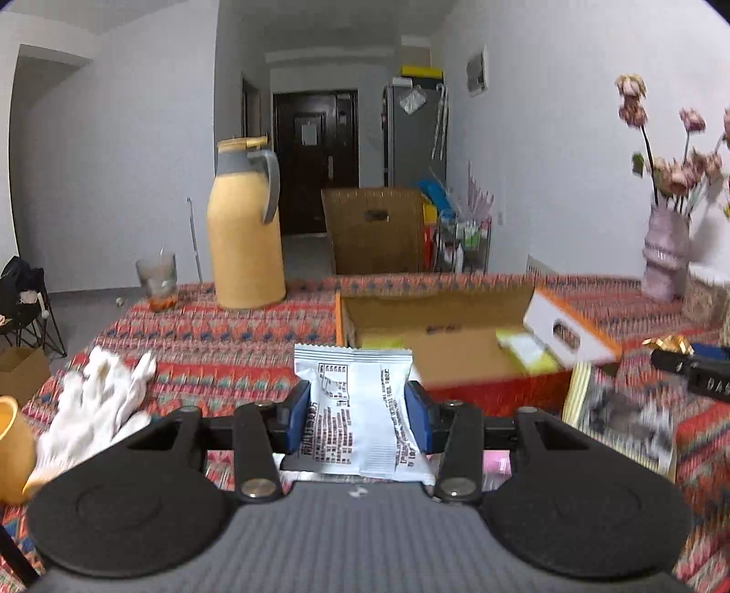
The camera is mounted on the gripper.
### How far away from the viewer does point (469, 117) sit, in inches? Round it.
Looks like 87 inches.

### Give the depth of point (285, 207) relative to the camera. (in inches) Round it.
186 inches, roughly.

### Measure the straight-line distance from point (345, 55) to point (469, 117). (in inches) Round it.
Just about 103 inches.

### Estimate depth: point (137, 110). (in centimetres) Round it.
It's 211 centimetres away.

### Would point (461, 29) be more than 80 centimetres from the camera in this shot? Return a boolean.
true

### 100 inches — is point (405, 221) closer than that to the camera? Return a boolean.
true

